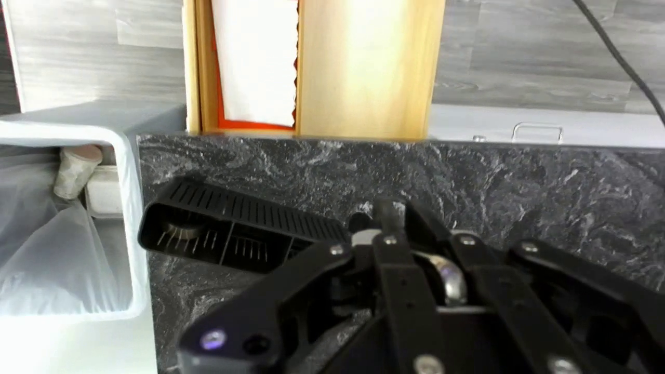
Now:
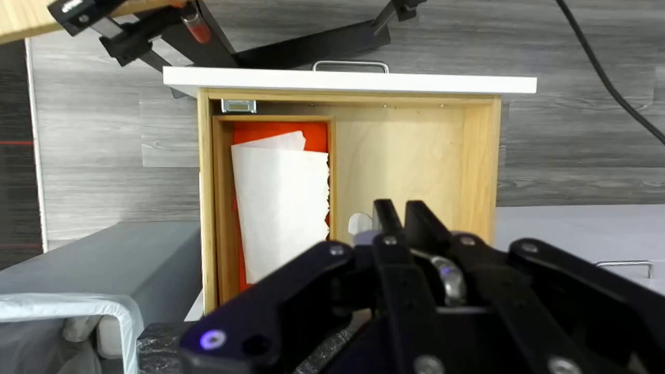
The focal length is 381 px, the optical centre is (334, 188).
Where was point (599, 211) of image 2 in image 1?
[547, 114]
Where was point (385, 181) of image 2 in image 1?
[348, 36]
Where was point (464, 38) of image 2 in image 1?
out of view
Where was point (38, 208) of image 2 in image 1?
[14, 80]
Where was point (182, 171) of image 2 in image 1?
[157, 52]
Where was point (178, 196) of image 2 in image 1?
[154, 77]
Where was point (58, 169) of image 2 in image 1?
[32, 40]
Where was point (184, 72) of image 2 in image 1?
out of view
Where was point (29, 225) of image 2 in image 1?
[6, 96]
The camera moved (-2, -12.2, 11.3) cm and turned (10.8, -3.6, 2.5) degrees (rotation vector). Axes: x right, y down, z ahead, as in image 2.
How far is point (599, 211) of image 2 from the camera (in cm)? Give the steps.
In image 1: (547, 114)
Lens distortion: small
With the camera's turn undone = (547, 114) rotated by (-10.8, 3.6, -2.5) degrees = (573, 175)
Parallax in y = 175 - 211 = -36 px
Pixels from centre = 175 - 188 = -13 px
Depth = (focal length * move down - pixels from centre * move ahead) / parallax = (381 * (-12.2) - (-13) * 11.3) / (-36) = (-4648.2 - (-146.9)) / (-36) = -4501.3 / (-36) = 125.0 cm
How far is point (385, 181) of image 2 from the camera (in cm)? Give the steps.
In image 1: (348, 36)
Lens distortion: small
With the camera's turn undone = (348, 36) rotated by (-10.8, 3.6, -2.5) degrees = (366, 113)
Parallax in y = 113 - 181 = -68 px
Pixels from centre = 113 - 188 = -75 px
Depth = (focal length * move down - pixels from centre * move ahead) / parallax = (381 * (-12.2) - (-75) * 11.3) / (-68) = (-4648.2 - (-847.5)) / (-68) = -3800.7 / (-68) = 55.9 cm
